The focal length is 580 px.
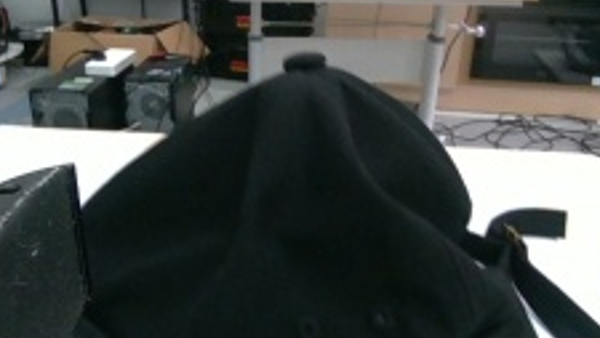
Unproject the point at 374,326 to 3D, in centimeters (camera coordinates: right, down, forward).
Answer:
(2.3, 4.8, 17.8)

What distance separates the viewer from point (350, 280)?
180 millimetres

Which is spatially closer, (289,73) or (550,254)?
(289,73)

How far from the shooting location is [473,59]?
2592 millimetres

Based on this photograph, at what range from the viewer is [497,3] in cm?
142.2

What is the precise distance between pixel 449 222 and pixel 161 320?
12.2 cm

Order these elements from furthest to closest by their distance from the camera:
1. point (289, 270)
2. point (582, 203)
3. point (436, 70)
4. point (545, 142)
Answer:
point (545, 142), point (436, 70), point (582, 203), point (289, 270)

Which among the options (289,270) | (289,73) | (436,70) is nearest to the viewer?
(289,270)

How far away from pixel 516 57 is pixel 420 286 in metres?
2.616

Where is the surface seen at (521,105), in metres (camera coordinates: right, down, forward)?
(0.987, -0.287, 2.607)

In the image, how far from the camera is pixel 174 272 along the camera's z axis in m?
0.191

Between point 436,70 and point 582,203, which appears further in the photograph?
point 436,70

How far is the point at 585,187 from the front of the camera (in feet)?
1.329

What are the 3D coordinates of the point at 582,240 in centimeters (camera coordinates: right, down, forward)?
(15.9, 4.0, 33.0)

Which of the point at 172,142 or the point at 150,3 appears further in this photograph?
the point at 150,3

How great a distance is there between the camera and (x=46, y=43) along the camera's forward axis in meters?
3.063

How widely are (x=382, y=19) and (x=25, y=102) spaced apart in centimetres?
162.0

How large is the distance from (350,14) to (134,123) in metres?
1.158

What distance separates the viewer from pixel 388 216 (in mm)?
182

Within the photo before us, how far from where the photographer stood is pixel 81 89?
1.538 m

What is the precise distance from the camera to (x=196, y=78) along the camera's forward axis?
2004mm

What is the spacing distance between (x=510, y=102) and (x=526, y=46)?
0.823 ft

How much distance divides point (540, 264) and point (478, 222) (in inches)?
2.04
